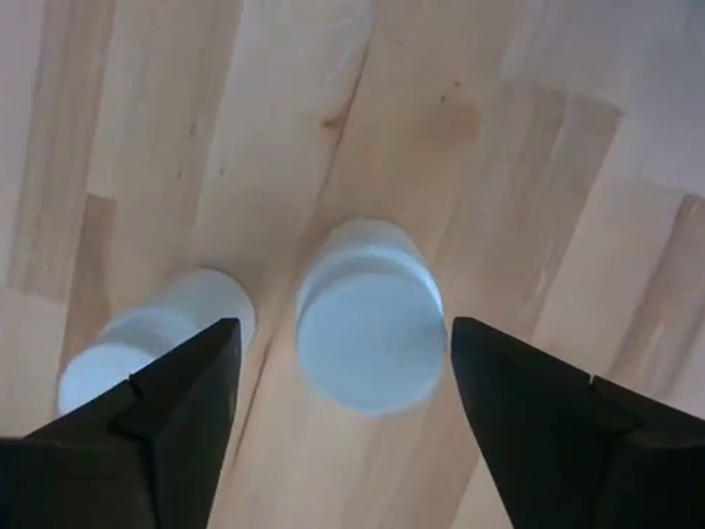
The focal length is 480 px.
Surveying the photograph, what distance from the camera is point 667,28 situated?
0.16 metres

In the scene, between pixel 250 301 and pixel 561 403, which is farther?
pixel 250 301

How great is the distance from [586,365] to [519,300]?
0.121ft

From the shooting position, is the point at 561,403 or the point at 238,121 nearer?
the point at 561,403

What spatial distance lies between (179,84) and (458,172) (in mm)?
106

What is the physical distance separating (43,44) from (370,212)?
0.446ft

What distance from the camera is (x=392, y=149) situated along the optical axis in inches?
6.77

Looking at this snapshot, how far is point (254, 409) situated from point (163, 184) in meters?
0.10

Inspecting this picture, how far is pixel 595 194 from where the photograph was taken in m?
0.17

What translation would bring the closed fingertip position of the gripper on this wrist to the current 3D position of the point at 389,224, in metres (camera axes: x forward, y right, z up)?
(0.067, 0.013, 0.033)

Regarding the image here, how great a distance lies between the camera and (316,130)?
171mm

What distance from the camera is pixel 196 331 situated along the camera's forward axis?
13.5 cm

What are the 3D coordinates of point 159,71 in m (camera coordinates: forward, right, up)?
(0.167, -0.070, 0.070)

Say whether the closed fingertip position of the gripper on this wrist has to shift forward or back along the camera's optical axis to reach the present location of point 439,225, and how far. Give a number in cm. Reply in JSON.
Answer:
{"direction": "forward", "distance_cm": 6.8}

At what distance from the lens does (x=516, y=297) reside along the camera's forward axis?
18.3 centimetres

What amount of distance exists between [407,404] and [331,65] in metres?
0.12

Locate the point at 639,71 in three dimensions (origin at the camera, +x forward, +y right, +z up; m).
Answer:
(0.166, 0.095, 0.064)

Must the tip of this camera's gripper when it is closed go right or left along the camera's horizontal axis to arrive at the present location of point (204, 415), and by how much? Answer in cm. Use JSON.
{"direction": "left", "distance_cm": 2.5}

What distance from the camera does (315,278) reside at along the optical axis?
0.12m

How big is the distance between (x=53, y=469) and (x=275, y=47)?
0.16 m

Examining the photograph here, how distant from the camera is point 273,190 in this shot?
175 millimetres

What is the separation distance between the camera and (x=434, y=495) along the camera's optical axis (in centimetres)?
20.3

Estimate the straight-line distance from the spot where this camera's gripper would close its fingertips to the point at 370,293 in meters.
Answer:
0.01

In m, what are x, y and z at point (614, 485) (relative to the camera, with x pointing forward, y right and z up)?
(0.063, 0.033, -0.028)
